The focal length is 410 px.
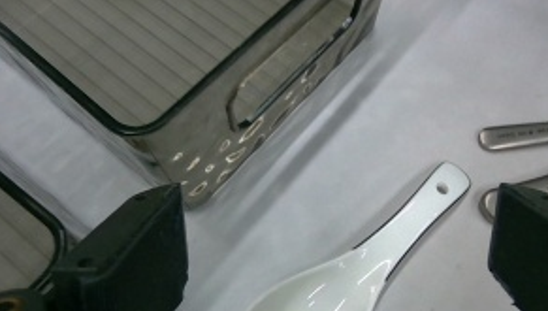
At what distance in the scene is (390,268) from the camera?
6.51 inches

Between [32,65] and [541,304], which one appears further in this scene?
[32,65]

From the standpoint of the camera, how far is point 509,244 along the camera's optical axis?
3.41 inches

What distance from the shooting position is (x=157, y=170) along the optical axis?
0.15 metres

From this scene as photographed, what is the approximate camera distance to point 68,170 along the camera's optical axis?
199 millimetres

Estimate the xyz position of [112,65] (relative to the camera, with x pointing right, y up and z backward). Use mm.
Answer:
(-84, 47, -223)

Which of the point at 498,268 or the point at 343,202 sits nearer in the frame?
the point at 498,268

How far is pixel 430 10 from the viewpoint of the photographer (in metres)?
0.24

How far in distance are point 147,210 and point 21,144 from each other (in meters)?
0.15

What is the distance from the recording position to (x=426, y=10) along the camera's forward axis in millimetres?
239

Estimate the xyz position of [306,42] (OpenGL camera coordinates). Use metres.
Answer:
(0.018, 0.062, -0.227)

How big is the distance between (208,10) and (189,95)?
13.0cm

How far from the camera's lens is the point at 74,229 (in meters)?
0.18

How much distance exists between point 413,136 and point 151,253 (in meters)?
0.16

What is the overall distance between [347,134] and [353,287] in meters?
0.08

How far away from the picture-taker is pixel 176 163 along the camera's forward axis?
0.14 m

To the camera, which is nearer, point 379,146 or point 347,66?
point 379,146

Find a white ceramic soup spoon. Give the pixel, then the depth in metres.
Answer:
(351,298), 0.166 metres
